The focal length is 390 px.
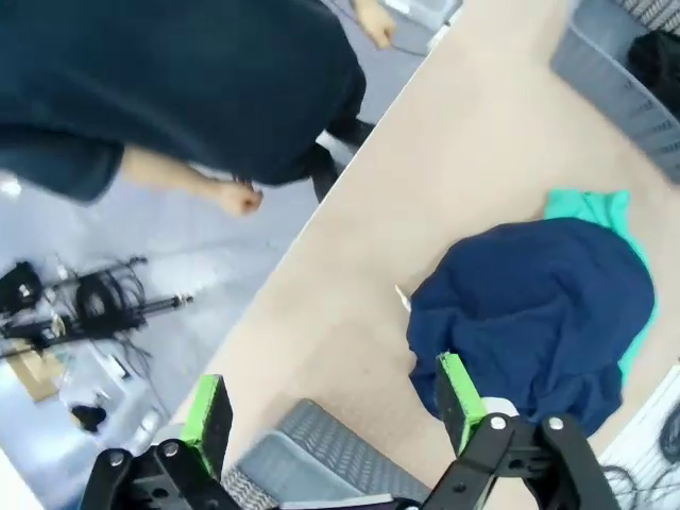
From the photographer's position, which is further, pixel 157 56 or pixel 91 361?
pixel 91 361

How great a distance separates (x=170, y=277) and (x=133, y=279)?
0.756 ft

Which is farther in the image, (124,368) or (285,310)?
(124,368)

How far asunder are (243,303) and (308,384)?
1.024 metres

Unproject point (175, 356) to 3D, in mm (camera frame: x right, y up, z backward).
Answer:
(-739, -446, -1606)

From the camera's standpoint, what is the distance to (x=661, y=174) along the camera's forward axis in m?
0.410

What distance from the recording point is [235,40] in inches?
14.69

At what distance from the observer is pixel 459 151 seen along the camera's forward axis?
0.474m

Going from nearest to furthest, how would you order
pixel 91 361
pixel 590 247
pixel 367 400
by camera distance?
pixel 590 247 → pixel 367 400 → pixel 91 361

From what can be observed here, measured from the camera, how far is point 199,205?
1.514 m

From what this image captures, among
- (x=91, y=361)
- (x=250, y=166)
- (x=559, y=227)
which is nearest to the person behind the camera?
(x=559, y=227)

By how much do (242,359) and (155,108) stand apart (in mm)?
374

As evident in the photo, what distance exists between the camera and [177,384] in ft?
5.312

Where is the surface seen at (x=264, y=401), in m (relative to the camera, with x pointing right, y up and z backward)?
(-0.114, -0.219, -0.556)

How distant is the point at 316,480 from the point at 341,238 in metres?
0.385

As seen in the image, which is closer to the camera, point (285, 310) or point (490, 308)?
point (490, 308)

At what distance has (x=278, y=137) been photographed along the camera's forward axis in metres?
0.583

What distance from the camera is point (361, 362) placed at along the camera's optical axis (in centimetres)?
52.1

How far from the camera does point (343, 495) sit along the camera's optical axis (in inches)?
21.17

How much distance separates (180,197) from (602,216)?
60.02 inches

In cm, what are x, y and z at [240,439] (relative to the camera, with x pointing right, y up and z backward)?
(-16.1, -29.9, -57.4)

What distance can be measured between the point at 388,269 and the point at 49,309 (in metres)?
2.114

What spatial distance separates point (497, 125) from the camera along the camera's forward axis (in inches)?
18.14
